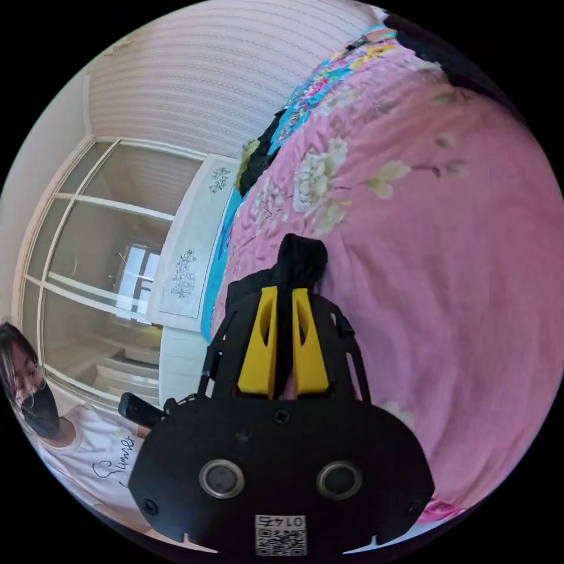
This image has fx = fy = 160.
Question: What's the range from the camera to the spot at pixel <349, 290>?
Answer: ~15.2 centimetres

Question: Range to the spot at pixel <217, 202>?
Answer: ~135.8 centimetres

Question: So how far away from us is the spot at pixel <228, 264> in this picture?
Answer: ~76.5 centimetres

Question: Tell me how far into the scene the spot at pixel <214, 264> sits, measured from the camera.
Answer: ~120.9 centimetres

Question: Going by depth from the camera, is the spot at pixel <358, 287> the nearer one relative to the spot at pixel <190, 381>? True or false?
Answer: True

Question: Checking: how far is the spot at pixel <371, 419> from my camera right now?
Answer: ~4.0 centimetres

